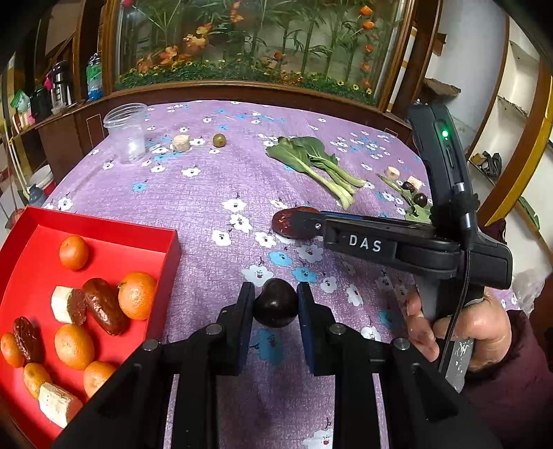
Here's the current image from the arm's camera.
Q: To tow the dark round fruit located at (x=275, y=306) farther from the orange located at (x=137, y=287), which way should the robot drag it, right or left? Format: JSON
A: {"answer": "right"}
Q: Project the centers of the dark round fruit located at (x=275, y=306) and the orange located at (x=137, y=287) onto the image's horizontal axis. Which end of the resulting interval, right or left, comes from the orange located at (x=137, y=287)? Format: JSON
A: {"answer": "left"}
